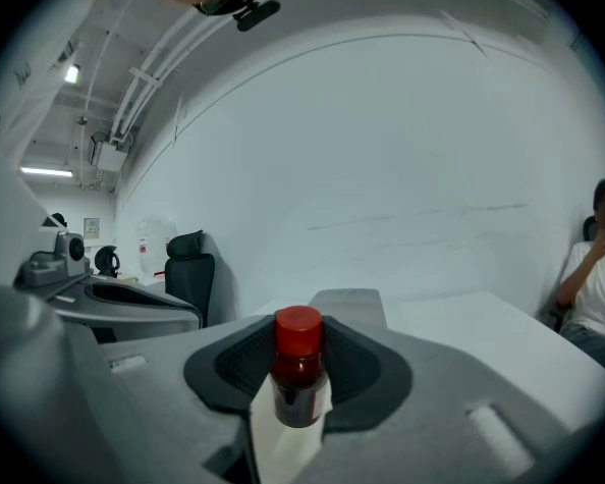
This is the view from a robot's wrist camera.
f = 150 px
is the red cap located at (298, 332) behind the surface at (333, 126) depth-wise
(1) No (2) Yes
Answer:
(1)
